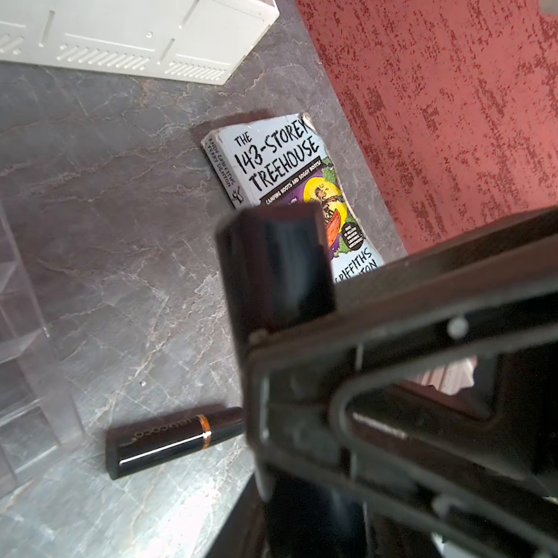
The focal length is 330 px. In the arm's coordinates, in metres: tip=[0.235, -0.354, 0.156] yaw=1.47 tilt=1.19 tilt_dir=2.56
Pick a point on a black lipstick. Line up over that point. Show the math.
Black lipstick: at (137, 450)
Going straight down, the gripper lands at: (135, 476)
Offset right in the picture ≈ -0.003 m
Offset up in the picture ≈ 0.012 m
Picture right, in the arm's axes = (cos(yaw), sin(yaw)) = (cos(1.47), sin(1.47)) = (0.101, 0.995)
Picture up, in the arm's axes = (-sin(yaw), cos(yaw)) = (-0.995, 0.101)
Move = offset right · picture right + offset up · picture up = -0.003 · (0.101, 0.995) + 0.012 · (-0.995, 0.101) = (-0.012, -0.002) m
New position = tip + move = (0.235, -0.354) + (-0.012, -0.002) = (0.223, -0.356) m
Length of the move = √((-0.012)² + (-0.002)²) = 0.012 m
Lined up already (within 0.02 m)? 0.012 < 0.02, so yes
